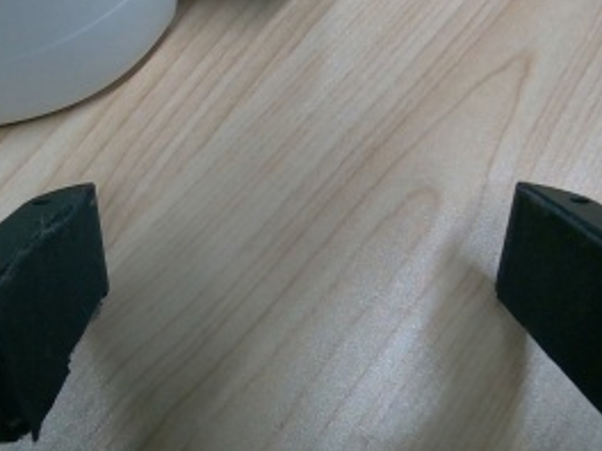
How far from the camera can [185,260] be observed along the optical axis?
10.3 centimetres

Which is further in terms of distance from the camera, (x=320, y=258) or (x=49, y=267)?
(x=320, y=258)

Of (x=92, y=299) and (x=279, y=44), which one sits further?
(x=279, y=44)

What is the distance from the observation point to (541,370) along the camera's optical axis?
0.325 feet

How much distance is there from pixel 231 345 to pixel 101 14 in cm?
7.2

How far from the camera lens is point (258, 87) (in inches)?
4.82

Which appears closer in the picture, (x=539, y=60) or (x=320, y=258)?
(x=320, y=258)

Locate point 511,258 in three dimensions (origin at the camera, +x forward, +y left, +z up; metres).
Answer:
(0.092, -0.038, -0.006)

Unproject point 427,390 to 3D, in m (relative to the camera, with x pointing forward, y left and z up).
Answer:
(0.096, -0.024, -0.032)

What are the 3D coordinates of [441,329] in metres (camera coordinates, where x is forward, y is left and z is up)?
(0.101, -0.028, -0.021)

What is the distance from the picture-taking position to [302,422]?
92 mm

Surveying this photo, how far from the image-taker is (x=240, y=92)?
12.2 centimetres

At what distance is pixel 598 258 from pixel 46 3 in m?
0.102

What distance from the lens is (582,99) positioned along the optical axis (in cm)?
12.8

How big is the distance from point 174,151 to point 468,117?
0.071 meters

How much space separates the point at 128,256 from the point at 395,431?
63 millimetres

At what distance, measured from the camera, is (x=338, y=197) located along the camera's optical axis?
0.112 m

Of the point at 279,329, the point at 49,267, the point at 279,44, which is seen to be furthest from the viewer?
the point at 279,44

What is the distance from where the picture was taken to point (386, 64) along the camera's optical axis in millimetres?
128

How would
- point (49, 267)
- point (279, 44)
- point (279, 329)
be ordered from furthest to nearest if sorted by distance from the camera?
point (279, 44) > point (279, 329) > point (49, 267)

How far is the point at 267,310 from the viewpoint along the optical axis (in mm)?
100

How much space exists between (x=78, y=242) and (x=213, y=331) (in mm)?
32
